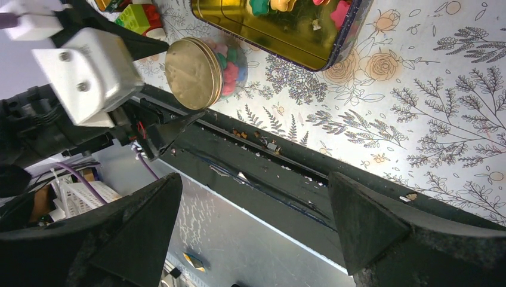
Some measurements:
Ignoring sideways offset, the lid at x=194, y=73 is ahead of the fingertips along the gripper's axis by 0.174 meters.
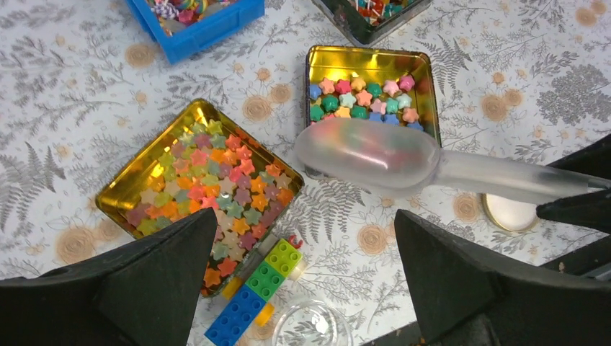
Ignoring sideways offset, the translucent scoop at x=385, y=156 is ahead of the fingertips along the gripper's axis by 0.078 meters.
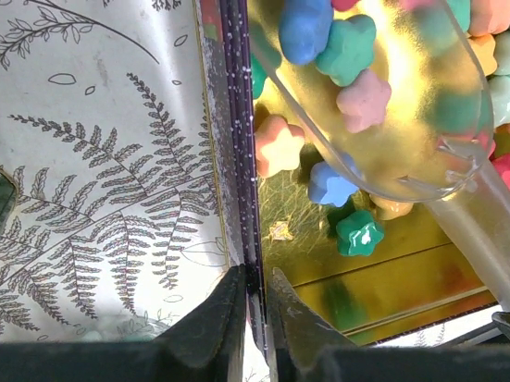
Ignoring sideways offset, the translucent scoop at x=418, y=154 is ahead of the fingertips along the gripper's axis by 0.035 meters.
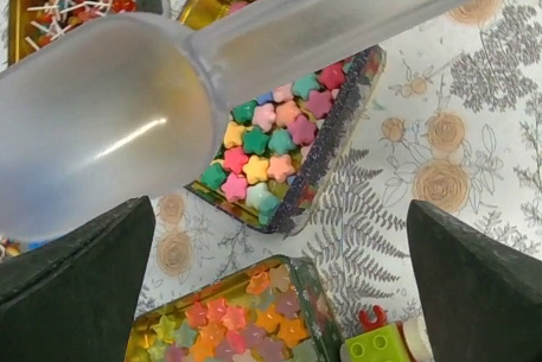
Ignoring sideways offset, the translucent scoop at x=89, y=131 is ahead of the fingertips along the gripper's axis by 0.014 meters.
